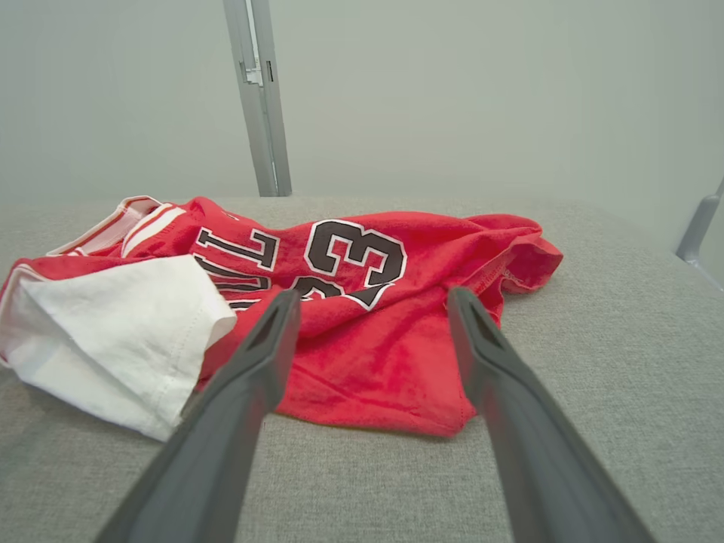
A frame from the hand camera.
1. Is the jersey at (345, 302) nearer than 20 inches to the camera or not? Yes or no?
Yes
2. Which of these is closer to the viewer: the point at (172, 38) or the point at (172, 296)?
point at (172, 296)
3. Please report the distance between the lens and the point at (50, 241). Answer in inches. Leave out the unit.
14.9
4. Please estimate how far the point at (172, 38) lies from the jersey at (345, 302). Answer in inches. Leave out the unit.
27.6
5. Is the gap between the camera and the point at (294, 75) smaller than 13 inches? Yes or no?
No
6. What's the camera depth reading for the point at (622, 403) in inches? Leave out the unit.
8.7
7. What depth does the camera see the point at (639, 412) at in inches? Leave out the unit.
8.5
